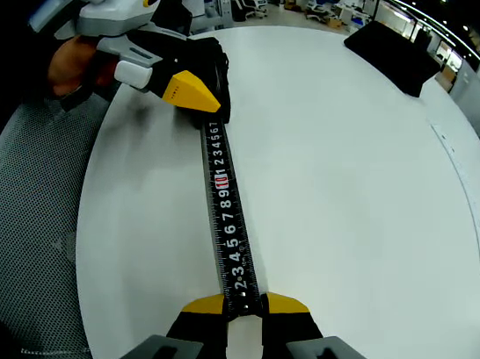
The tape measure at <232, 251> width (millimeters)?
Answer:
21 millimeters.
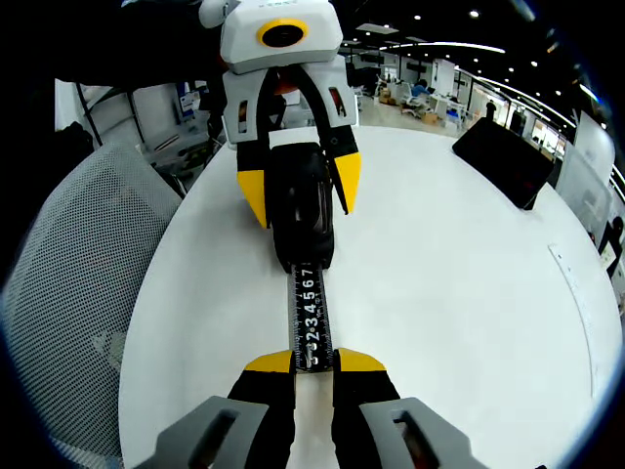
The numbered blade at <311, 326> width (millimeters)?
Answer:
22 millimeters.
